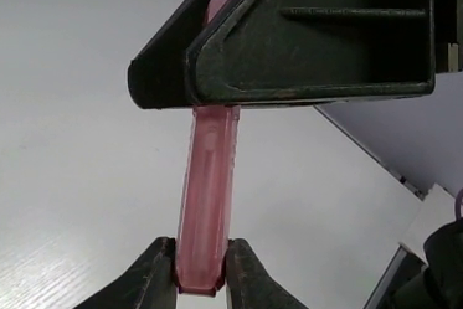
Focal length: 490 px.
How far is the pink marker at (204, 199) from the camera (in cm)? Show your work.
Real span ≈ 1.3 cm
Endpoints: (182, 197), (230, 202)
Apparent span = √((230 - 182)² + (202 - 197)²) = 48 px
Distance = focal length × real span / apparent span = 490 × 1.3 / 48 = 13.3 cm
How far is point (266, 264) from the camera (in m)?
0.504
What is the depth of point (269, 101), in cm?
12.8
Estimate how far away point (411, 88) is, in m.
0.145
